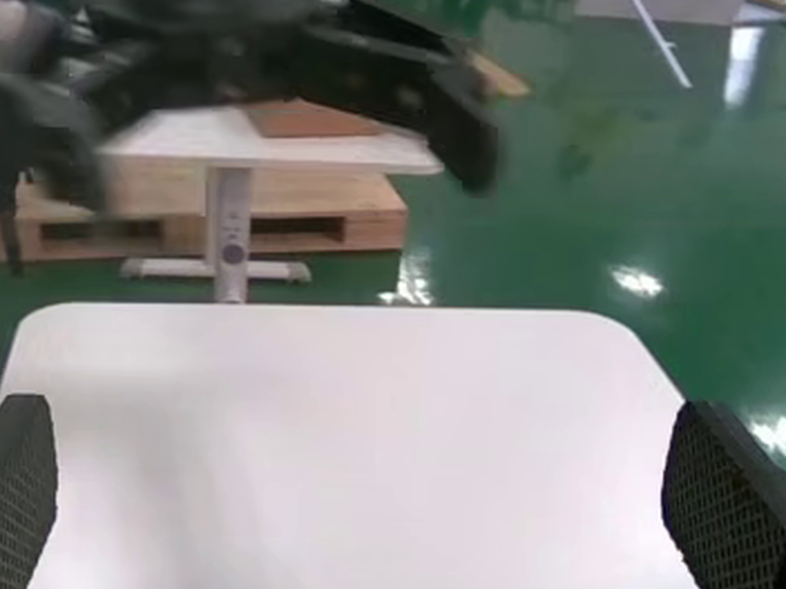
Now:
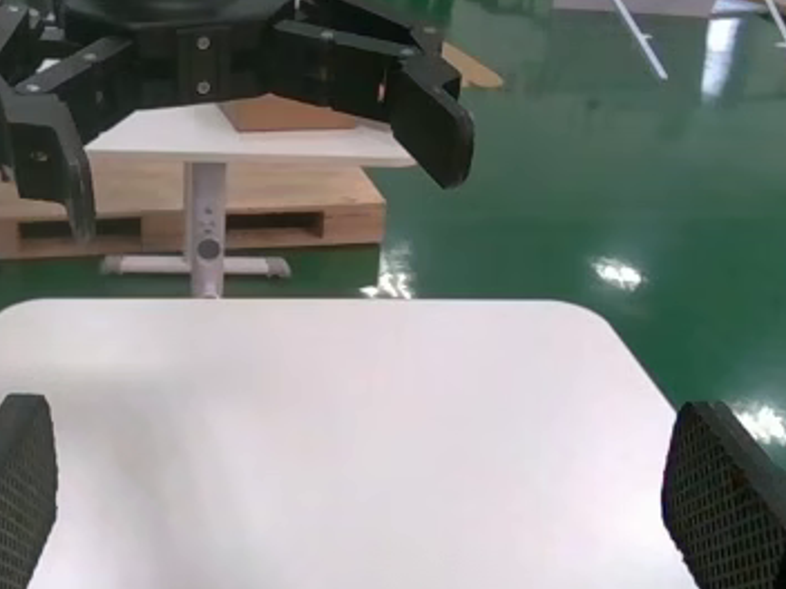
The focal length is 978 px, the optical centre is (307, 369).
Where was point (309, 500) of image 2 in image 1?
[330, 508]
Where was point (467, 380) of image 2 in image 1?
[490, 389]
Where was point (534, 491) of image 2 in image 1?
[557, 503]
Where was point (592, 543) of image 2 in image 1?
[615, 555]
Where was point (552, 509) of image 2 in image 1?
[575, 521]
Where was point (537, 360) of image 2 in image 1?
[560, 370]
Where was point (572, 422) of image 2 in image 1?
[595, 433]
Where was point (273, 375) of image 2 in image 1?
[295, 382]
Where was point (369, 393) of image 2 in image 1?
[391, 401]
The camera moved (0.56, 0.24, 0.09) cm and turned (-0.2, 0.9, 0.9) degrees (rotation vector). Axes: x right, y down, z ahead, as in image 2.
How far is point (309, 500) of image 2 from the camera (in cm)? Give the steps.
Same point in image 1: (330, 508)
Lens distortion: small
Corrected for the turn = (330, 508) rotated by (0.2, -0.9, -0.9) degrees = (317, 504)
Parallax in x = 317 - 309 = 8 px, too small to triangulate
Depth ~ 67.8 cm
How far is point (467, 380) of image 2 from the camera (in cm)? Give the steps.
Same point in image 1: (490, 389)
Lens distortion: small
Corrected for the turn = (490, 389) rotated by (0.2, -0.9, -0.9) degrees = (474, 383)
Parallax in x = 474 - 467 = 7 px, too small to triangulate
Depth ~ 79.7 cm
